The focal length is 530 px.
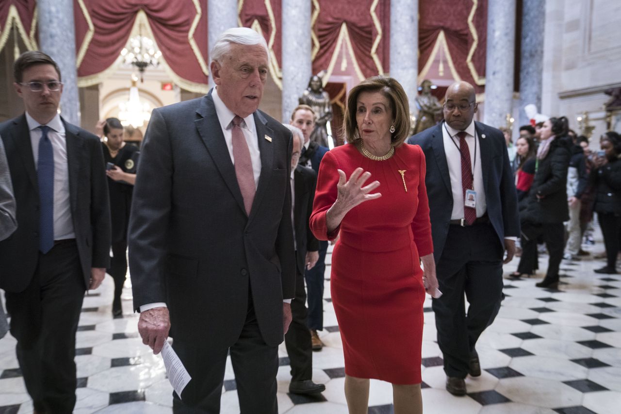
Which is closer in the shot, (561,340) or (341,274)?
(341,274)

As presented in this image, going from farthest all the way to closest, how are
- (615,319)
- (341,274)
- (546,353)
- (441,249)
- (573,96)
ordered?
(573,96)
(615,319)
(546,353)
(441,249)
(341,274)

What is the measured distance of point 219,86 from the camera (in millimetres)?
1833

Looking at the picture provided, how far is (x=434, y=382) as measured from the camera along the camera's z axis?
133 inches

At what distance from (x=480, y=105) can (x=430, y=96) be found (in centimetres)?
443

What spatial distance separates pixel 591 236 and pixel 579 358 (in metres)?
7.08

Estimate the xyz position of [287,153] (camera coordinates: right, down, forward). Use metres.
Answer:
(-0.09, -0.20, 2.02)

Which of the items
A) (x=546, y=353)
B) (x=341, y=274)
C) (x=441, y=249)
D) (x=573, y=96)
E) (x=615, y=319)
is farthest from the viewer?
(x=573, y=96)

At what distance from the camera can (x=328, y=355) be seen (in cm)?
391

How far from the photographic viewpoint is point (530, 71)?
14406mm

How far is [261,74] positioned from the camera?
72.1 inches

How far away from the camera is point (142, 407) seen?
9.89 ft

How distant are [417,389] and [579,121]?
38.4 ft

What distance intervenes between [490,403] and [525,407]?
195mm

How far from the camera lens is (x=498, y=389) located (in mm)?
3291

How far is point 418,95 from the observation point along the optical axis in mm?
12242

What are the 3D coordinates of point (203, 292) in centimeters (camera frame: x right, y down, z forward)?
(-36, 29, 177)

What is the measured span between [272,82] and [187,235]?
659 inches

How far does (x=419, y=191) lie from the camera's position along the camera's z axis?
240cm

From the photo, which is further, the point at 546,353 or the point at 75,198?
the point at 546,353

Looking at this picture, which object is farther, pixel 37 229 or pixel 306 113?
pixel 306 113

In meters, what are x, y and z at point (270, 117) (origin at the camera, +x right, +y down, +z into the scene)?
(-0.16, -0.35, 2.05)

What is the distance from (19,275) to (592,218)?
887cm
